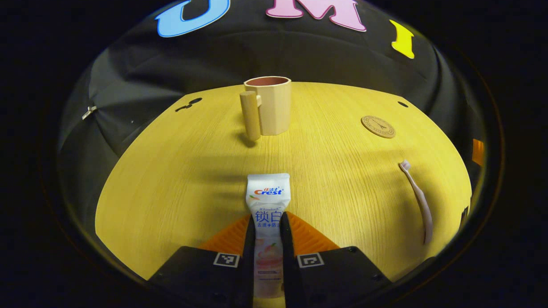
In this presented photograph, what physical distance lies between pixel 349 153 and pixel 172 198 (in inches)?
11.41

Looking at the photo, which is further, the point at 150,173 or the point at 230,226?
the point at 150,173

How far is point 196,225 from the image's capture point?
136 millimetres

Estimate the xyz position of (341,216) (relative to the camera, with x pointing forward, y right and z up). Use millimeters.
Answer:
(140, 81, -84)

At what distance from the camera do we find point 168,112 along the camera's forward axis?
39.5 centimetres

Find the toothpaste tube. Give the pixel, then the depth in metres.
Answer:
[268,216], 0.128 metres

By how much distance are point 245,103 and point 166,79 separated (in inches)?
22.36

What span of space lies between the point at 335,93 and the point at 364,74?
21.8cm

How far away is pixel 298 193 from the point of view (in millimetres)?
168

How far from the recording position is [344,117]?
0.293 meters

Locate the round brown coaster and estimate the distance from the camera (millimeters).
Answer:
(377, 126), 259 millimeters

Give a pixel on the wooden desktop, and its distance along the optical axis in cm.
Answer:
[185, 171], 19.9 cm

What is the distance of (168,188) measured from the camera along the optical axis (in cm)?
17.4

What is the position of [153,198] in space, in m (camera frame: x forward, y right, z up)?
(0.158, -0.194, -0.081)

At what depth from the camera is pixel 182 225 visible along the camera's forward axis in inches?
5.25

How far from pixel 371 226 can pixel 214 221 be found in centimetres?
19.3

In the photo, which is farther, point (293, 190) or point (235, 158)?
point (235, 158)

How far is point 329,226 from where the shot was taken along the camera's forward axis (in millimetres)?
133

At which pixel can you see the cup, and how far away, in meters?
[271,104], 0.206 meters

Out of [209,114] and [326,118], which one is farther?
[209,114]

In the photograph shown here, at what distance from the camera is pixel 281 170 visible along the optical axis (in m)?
0.196
